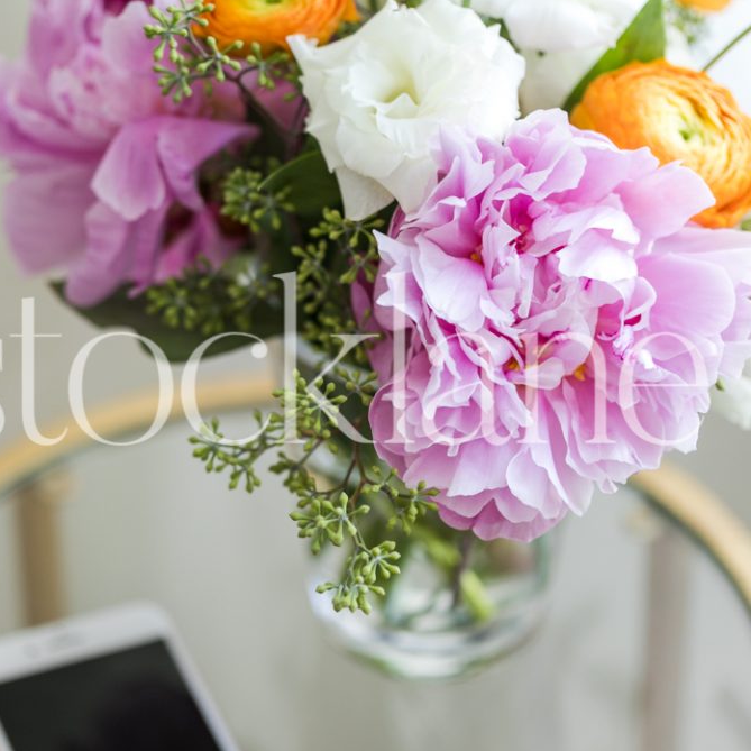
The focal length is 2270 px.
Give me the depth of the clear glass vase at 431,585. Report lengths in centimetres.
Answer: 79.4 cm, roughly.
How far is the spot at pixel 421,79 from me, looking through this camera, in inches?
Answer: It's 24.2 in away.
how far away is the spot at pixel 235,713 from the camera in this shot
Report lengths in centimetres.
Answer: 81.5 cm.
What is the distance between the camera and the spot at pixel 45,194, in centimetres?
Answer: The depth is 71.2 cm.
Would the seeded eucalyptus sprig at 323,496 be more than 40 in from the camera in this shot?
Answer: no
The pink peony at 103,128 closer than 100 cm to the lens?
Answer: yes
